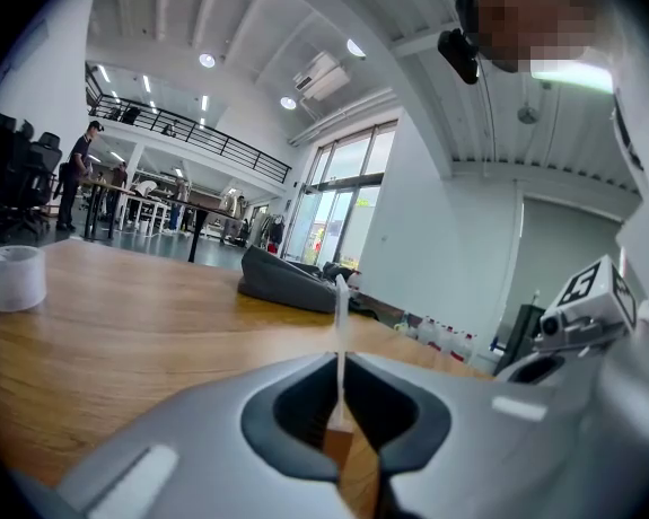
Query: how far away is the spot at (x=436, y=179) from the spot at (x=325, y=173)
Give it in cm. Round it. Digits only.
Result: 336
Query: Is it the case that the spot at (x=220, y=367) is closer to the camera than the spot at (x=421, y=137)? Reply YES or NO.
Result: YES.
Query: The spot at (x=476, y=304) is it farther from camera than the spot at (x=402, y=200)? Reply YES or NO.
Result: NO.
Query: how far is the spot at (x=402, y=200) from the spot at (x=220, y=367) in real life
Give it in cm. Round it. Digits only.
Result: 309
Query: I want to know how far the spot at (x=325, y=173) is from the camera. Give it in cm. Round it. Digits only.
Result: 483
